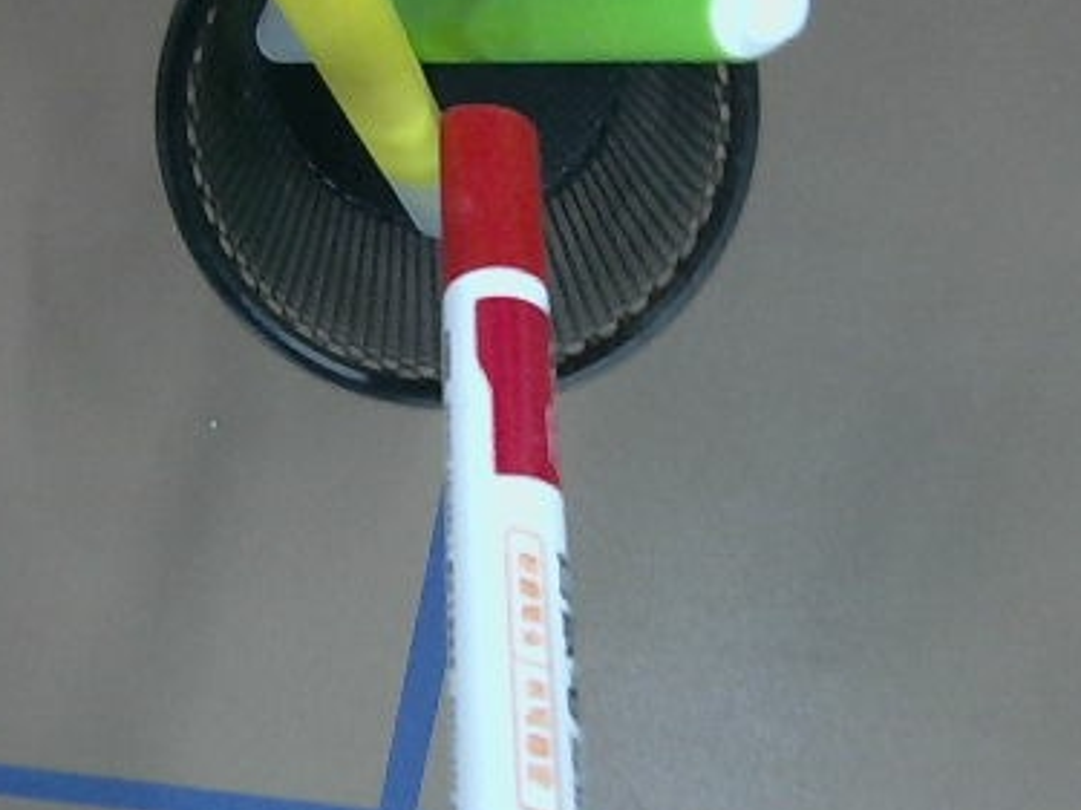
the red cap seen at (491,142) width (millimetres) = 13
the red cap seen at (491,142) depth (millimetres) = 178
